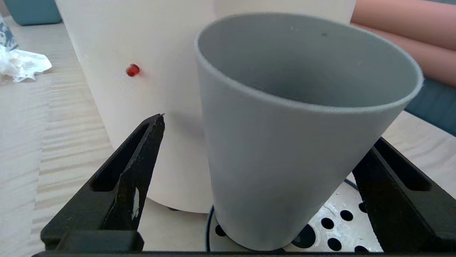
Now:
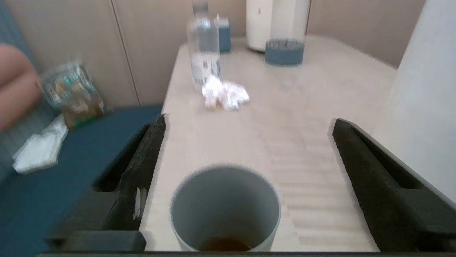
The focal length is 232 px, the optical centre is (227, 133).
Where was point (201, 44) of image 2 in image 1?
out of view
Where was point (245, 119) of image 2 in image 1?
[38, 91]
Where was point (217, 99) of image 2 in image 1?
[4, 73]
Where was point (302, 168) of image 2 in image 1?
[81, 128]
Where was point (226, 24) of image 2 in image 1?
out of view
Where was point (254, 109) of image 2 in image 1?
[58, 76]
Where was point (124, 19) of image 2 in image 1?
out of view
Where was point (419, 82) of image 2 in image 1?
out of view
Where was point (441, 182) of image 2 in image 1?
[96, 92]
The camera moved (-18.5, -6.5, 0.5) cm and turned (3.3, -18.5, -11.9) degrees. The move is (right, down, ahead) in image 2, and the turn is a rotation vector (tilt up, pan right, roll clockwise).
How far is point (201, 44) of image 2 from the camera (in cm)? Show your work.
In image 1: out of view, so can't triangulate
Depth by eye ≈ 49.9 cm
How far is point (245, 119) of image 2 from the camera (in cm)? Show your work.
In image 1: (38, 91)
Lens distortion: small
Corrected for the turn = (38, 91) rotated by (-3.3, 18.5, 11.9) degrees = (149, 86)
Shift in x = 149 − 245 = -96 px
Pixels from centre = 149 − 227 = -78 px
Depth = (focal length × move right − pixels from centre × move ahead) ÷ shift = (232 × (-18.5) − (-78) × 0.5) ÷ (-96) = (-4292 − (-39)) ÷ (-96) = -4253 ÷ (-96) = 44.3 cm
